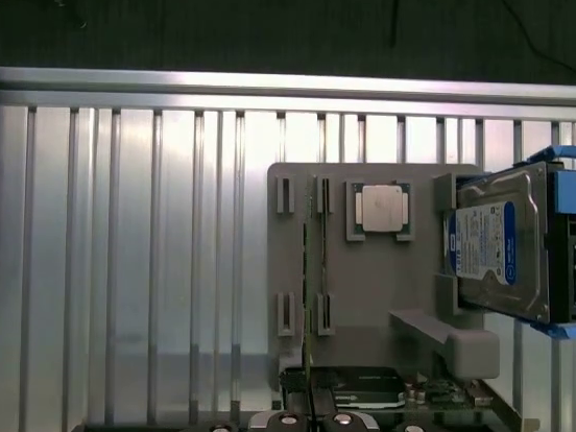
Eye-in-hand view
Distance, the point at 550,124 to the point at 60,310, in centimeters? 52.0 centimeters
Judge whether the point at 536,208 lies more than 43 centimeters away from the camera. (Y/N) N
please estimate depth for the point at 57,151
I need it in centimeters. 39.3 centimeters
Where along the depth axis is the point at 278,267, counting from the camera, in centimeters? 38.9 centimeters
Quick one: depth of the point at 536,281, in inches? 10.1 inches
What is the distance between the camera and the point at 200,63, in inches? 49.8 inches
